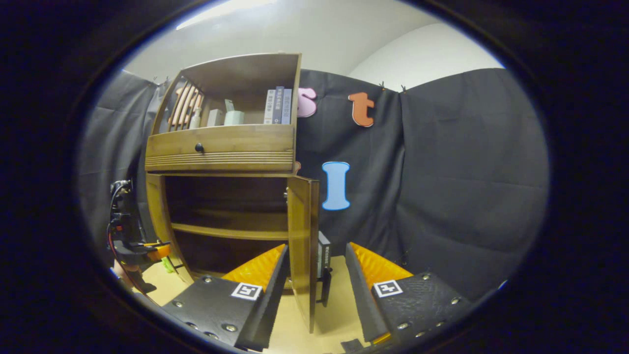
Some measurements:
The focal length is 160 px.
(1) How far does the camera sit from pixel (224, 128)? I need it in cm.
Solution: about 39.1 cm
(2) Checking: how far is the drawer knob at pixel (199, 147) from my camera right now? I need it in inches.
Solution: about 14.1 in
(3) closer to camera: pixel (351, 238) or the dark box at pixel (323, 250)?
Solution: the dark box at pixel (323, 250)
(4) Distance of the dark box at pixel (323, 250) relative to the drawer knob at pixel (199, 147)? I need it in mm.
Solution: about 594 mm
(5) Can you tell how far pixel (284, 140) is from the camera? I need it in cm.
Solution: about 43.4 cm
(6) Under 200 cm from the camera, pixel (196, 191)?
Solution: yep
